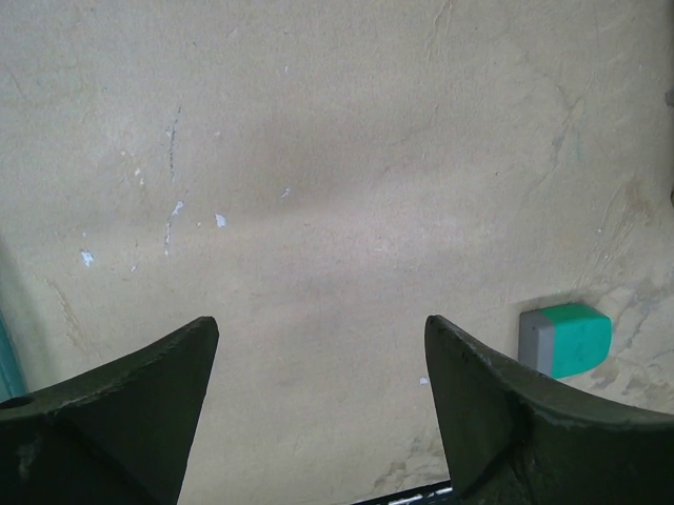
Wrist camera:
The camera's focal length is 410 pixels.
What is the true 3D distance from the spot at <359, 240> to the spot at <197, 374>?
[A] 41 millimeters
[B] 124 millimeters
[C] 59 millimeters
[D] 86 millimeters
B
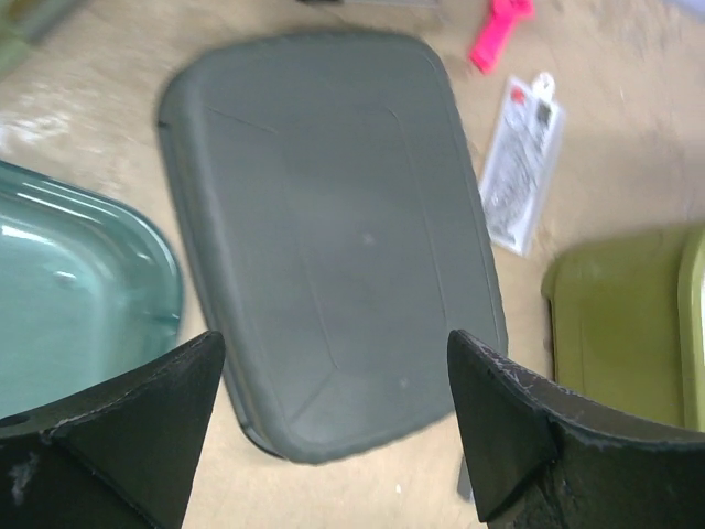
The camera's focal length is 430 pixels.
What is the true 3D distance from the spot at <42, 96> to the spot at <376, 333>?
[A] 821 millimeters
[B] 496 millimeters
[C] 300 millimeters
C
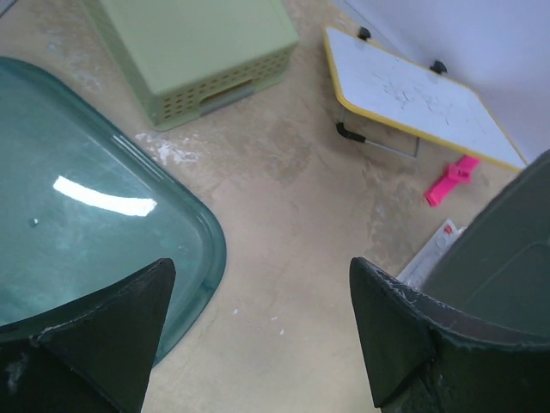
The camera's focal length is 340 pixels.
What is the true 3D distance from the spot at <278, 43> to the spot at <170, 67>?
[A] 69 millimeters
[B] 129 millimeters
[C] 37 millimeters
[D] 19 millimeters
B
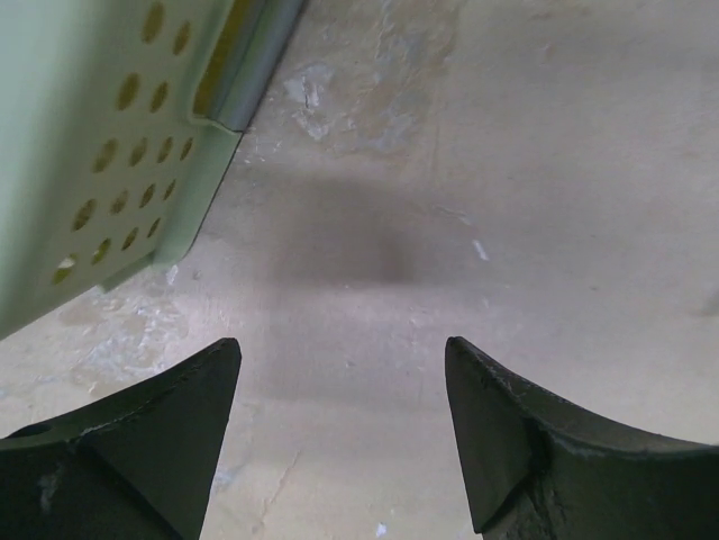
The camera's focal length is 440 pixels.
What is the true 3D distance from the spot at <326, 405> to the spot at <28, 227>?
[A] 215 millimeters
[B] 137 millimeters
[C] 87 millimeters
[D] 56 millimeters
B
